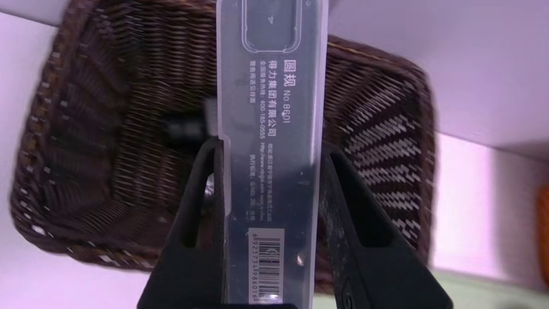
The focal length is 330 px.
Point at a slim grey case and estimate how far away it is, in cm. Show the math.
Position in the image: (269, 141)
Edges: (223, 155), (319, 155)
Size in pixels = 319 - 223 = 96 px
Real size: about 4.0 cm
Distance = focal length * real size / size in pixels = 330 * 4.0 / 96 = 13.8 cm
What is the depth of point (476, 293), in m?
0.356
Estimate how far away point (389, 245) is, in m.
0.096
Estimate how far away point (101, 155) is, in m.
0.286
